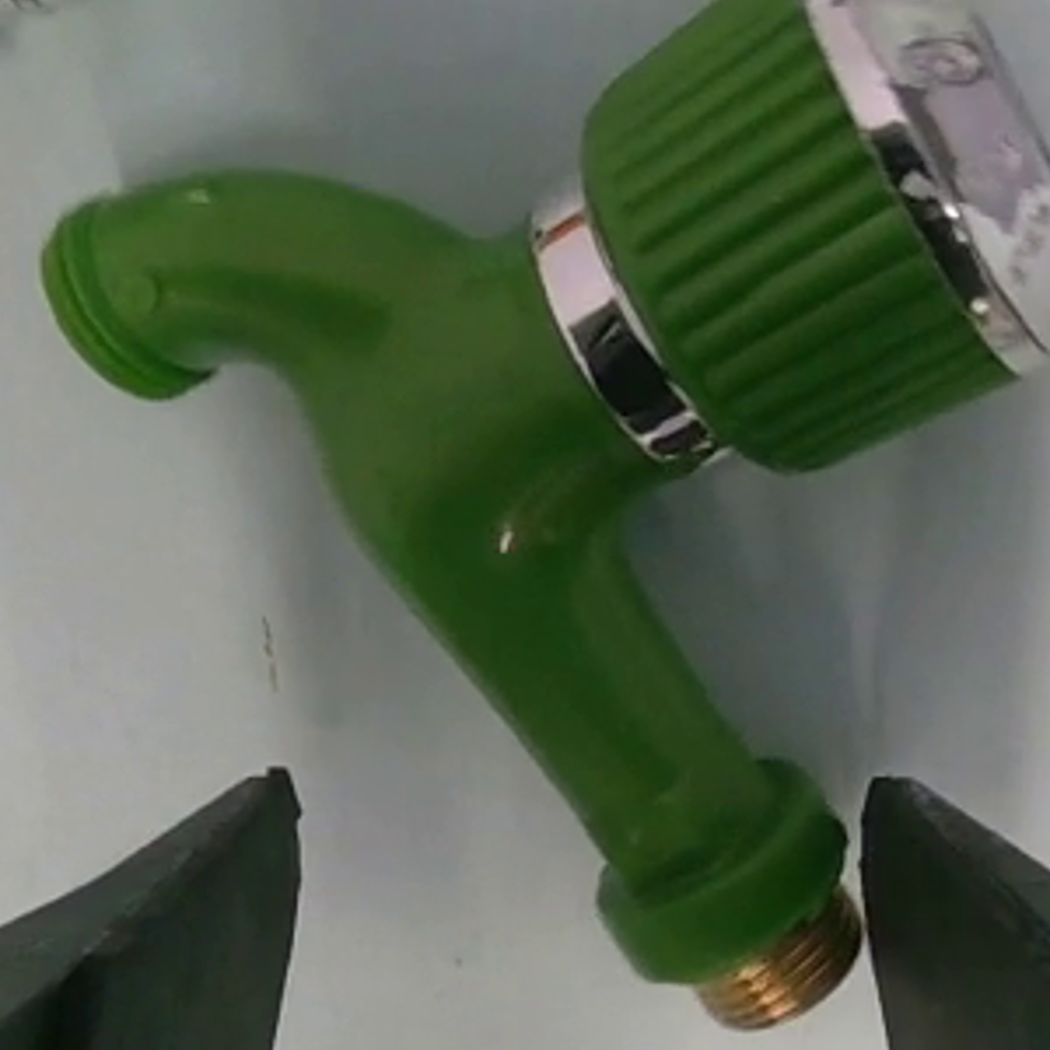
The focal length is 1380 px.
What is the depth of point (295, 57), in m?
0.140
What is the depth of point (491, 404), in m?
0.124
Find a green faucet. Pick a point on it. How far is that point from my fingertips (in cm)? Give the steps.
Where the fingertips would meet: at (578, 802), depth: about 14.9 cm
Green faucet: at (803, 250), depth: about 10.6 cm
Forward = object depth - fingertip depth = 10.6 - 14.9 = -4.3 cm
Right of the fingertips: about 1.8 cm
Down from the fingertips: about -4.7 cm
Total distance = sqrt(forward^2 + right^2 + down^2) = sqrt((-4.3)^2 + 1.8^2 + (-4.7)^2) = 6.6 cm
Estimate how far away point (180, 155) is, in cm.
14.5
